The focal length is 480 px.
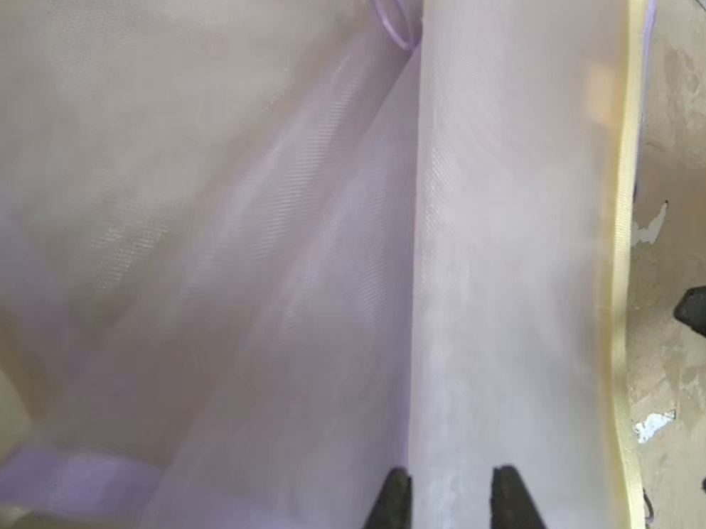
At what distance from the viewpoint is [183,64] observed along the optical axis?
133 millimetres

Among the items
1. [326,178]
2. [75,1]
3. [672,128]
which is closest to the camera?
[75,1]

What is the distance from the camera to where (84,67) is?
12.1cm

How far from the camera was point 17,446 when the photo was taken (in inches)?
4.65

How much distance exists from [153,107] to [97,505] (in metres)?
0.09

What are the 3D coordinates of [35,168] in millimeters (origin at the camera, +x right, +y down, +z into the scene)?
(-66, -20, 119)

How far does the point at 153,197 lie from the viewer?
129 mm

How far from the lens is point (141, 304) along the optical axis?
0.13 m

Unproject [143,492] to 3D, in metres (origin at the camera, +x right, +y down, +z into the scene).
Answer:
(-0.046, 0.048, 0.126)

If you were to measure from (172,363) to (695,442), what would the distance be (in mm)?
277

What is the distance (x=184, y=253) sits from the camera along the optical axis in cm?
13.2

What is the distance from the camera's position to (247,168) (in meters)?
0.14

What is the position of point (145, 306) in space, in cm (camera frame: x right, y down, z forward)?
(-4.8, 0.9, 12.8)

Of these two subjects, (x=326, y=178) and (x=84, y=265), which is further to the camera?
(x=326, y=178)

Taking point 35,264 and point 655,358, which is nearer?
point 35,264

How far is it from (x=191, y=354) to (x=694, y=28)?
0.37m

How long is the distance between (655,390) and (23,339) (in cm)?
26.0

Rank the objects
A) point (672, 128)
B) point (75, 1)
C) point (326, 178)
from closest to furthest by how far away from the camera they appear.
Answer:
point (75, 1)
point (326, 178)
point (672, 128)

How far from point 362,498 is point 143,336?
69 millimetres

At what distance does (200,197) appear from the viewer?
13.4cm

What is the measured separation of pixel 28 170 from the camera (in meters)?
0.12

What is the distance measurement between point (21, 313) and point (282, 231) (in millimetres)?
57
